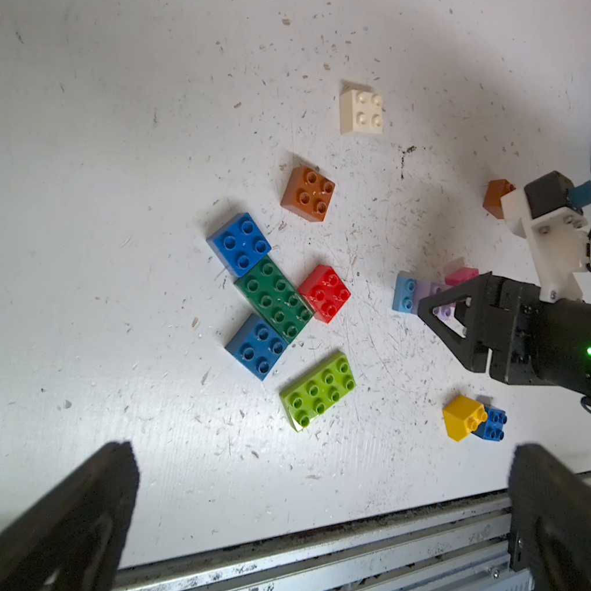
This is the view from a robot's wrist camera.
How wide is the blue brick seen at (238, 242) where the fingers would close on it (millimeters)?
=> around 32 mm
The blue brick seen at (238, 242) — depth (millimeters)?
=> around 270 mm
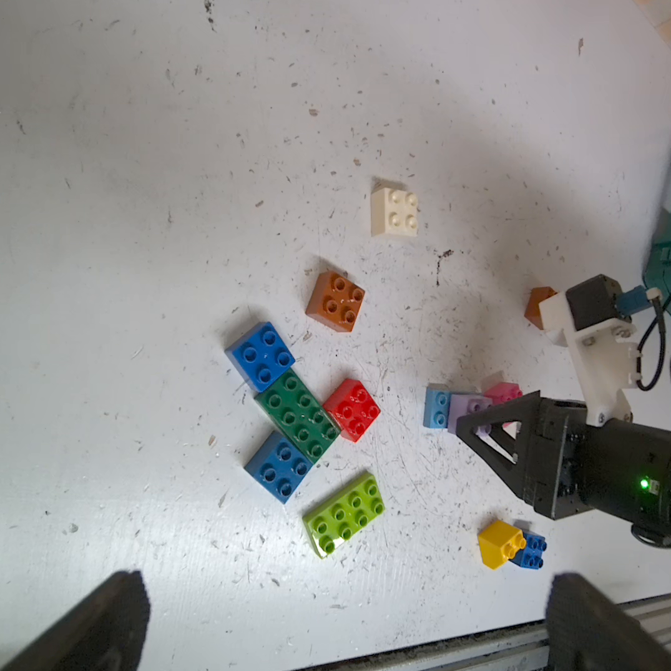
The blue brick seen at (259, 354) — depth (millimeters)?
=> around 266 mm
